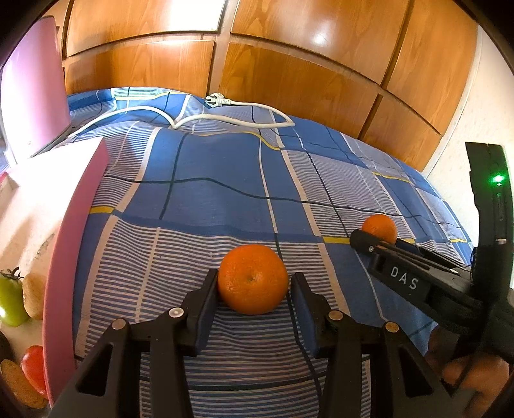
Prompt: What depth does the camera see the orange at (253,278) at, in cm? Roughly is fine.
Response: Maybe 10 centimeters.

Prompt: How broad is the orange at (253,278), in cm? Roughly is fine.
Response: Something like 4 centimeters.

